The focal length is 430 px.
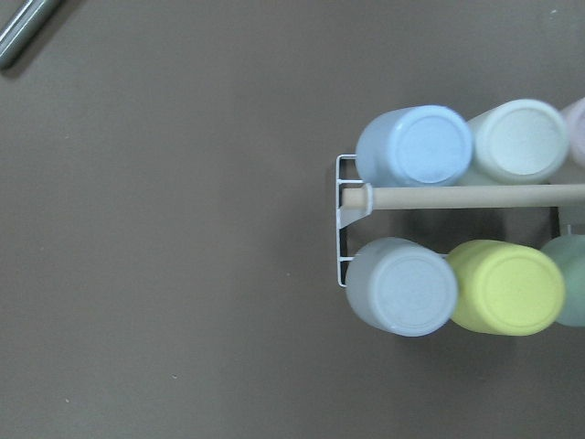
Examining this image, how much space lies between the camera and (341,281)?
1.401 feet

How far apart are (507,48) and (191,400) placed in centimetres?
48.5

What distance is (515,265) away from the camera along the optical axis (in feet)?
0.883

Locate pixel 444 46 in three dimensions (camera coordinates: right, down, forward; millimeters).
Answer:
(159, -184, 445)

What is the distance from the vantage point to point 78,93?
0.445 metres

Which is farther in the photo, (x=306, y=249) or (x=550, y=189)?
(x=306, y=249)

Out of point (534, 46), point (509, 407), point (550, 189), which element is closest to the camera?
point (550, 189)

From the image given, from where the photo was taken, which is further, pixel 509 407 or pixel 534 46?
pixel 534 46

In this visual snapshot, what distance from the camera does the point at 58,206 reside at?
436 mm

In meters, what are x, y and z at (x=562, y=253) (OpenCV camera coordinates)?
(0.193, 0.023, 0.303)

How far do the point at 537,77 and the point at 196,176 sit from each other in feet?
1.210

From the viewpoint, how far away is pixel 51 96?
0.446 metres

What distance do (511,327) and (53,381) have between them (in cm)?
41.7

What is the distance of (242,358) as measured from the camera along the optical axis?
422 mm

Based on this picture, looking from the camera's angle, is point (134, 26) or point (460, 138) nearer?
point (460, 138)

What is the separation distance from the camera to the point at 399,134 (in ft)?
0.922

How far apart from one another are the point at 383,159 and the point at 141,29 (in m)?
0.318

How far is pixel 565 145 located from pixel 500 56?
0.684ft

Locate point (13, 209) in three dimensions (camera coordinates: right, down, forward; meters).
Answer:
(-0.288, -0.013, 0.436)

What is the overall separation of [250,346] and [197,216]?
0.463 ft

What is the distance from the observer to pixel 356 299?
0.307 m

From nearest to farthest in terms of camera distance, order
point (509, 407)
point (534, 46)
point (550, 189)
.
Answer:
point (550, 189), point (509, 407), point (534, 46)

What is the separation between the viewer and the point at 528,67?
44.3 cm
